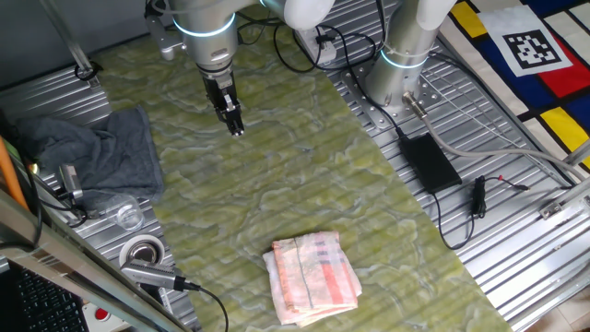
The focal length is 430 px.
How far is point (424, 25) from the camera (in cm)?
95.4
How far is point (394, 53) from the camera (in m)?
1.060
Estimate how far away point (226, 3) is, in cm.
65.3
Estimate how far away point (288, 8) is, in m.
0.619
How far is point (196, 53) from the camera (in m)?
0.722
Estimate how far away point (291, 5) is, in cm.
61.3
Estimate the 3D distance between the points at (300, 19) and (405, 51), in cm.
48.5
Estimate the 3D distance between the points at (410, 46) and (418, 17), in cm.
9.2
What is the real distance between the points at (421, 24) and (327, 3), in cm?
39.2
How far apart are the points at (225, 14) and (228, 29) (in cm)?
3.4
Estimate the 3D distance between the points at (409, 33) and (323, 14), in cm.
40.3
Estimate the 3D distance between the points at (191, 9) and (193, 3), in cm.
1.3
